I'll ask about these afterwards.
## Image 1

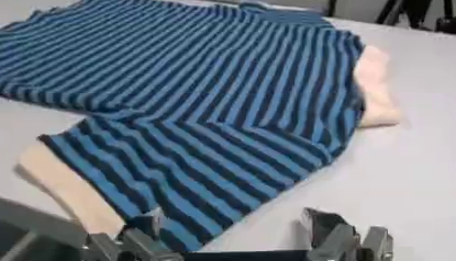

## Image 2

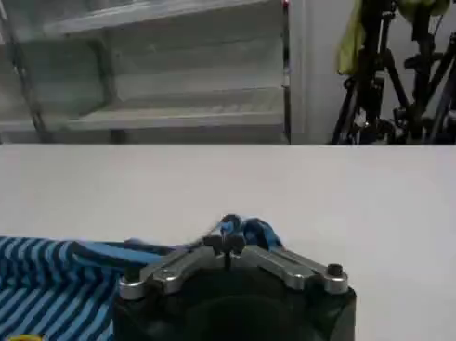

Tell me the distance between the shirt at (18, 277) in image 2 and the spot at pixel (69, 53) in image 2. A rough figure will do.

That's roughly 1258mm.

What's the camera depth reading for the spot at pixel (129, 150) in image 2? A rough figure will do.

That's 641mm.

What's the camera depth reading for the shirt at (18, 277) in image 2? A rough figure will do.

About 291mm.

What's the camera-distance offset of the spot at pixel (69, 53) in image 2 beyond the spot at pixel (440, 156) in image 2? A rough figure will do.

829mm farther.

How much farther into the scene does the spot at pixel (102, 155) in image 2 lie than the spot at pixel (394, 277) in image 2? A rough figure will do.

Depth difference is 368mm.

